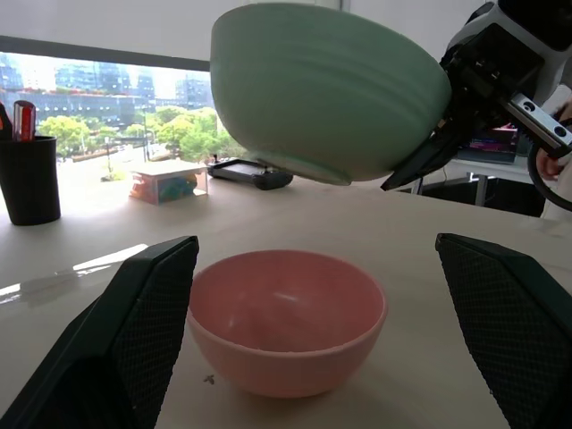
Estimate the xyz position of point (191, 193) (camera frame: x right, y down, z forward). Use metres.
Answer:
(-0.171, -0.042, 0.666)

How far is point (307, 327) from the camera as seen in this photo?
28.0cm

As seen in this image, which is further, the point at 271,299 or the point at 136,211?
the point at 136,211

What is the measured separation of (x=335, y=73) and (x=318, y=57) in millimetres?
10

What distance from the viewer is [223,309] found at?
0.271 m

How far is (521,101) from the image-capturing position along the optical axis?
0.195m

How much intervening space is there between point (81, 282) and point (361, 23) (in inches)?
13.17

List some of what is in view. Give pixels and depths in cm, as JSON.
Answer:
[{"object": "pink bowl", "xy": [286, 323], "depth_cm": 28.5}, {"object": "green bowl", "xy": [330, 89], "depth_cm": 15.8}]

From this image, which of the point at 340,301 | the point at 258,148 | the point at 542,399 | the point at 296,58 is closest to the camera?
the point at 542,399

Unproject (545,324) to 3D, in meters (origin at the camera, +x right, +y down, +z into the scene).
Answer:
(0.046, 0.019, 0.062)

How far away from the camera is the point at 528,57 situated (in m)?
0.191

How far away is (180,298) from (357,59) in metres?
0.124

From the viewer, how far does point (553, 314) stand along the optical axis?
62mm

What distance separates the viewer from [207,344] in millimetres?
193

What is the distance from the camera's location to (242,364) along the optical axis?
185 mm

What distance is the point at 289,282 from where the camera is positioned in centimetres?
30.6

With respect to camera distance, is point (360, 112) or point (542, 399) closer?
point (542, 399)

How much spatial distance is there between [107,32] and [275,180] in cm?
40.5
